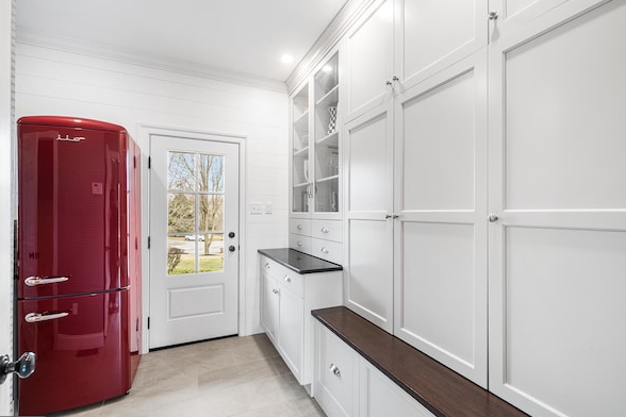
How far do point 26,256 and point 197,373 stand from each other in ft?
4.68

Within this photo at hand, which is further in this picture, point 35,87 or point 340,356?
point 35,87

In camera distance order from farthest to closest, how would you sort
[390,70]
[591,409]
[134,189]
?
[134,189] > [390,70] > [591,409]

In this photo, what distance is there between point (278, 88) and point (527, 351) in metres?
3.11

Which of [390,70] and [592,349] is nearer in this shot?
[592,349]

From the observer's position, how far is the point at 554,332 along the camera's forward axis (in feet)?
3.01

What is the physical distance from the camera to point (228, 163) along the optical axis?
9.99 feet

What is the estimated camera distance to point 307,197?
2.80 meters

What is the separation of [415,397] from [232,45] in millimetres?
2830

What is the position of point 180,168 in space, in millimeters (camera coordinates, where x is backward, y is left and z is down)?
(-2850, 1283, -383)

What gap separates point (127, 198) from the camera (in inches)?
80.7

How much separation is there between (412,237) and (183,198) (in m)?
2.24

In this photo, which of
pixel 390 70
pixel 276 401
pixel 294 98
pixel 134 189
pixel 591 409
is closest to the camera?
pixel 591 409

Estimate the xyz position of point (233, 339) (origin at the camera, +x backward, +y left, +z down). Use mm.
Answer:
(-2955, 804, 1334)

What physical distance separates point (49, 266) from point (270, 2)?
2.26 meters

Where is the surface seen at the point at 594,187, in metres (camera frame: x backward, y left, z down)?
(-0.84, -0.80, -0.06)

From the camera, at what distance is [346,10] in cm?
209

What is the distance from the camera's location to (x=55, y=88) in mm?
2443

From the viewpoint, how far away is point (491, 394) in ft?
3.56

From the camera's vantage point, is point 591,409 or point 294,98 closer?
point 591,409

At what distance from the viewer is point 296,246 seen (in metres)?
3.05

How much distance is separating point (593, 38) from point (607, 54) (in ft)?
0.22

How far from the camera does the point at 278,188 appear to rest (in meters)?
3.24
